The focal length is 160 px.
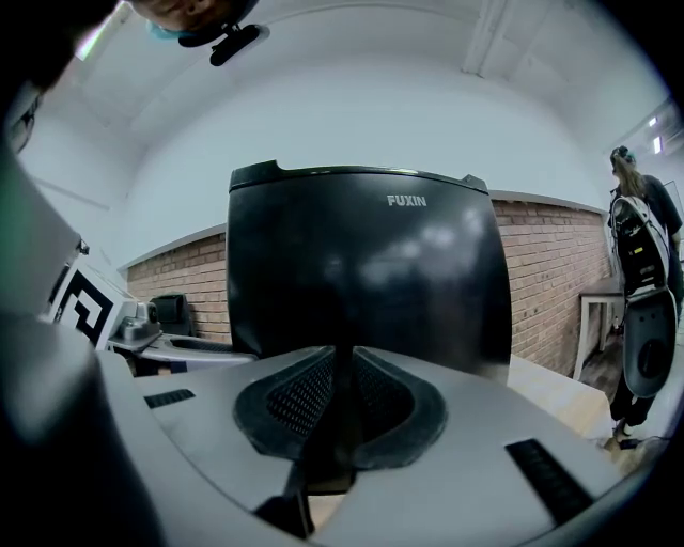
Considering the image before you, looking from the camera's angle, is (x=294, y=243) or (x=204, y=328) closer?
(x=294, y=243)

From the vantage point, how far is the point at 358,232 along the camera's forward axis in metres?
0.145

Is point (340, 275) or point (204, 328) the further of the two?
point (204, 328)

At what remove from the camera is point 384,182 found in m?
0.151

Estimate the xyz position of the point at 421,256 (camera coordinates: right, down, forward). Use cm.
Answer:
(7.5, -1.1, 14.5)

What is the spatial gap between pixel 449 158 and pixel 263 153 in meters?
0.933

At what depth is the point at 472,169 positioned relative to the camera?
580 millimetres

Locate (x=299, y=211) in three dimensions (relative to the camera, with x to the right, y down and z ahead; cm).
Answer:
(-4.0, -5.4, 14.2)

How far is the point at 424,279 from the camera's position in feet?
0.473

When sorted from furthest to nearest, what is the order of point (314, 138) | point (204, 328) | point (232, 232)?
point (204, 328), point (314, 138), point (232, 232)

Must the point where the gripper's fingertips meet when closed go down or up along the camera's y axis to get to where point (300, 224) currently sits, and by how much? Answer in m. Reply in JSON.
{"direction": "up", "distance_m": 0.093}

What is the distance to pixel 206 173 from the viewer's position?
74.4cm

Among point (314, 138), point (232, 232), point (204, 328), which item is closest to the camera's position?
point (232, 232)

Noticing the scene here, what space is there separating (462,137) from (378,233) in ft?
3.301

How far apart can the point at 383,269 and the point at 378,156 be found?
71.1 cm

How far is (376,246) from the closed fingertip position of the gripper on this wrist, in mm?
91

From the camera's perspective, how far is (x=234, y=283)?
0.428 ft

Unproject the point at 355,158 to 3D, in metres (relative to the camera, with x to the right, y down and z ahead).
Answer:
(0.056, -0.492, 0.640)

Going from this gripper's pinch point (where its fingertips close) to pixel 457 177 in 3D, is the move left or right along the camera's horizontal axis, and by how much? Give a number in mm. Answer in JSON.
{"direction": "right", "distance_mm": 529}

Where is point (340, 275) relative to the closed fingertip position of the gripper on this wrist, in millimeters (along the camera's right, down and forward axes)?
(5, -48, 34)

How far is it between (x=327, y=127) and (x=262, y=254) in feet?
2.922

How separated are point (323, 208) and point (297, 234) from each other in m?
0.034

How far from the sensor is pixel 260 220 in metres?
0.138

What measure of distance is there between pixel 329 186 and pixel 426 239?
0.355 feet

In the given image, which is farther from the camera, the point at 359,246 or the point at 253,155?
the point at 253,155

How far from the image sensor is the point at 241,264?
13.6 cm

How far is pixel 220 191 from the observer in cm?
70.9
